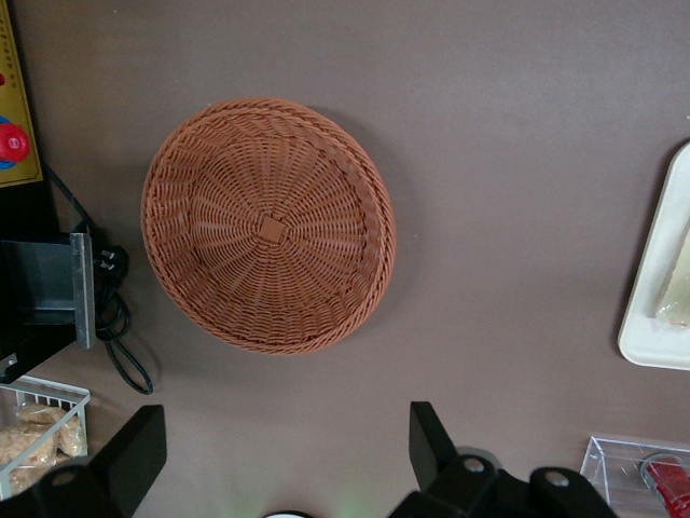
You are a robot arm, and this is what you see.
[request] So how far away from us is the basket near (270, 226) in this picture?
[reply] It's roughly 19.7 in from the lens.
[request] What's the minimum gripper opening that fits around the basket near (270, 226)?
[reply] 11.4 in, roughly.
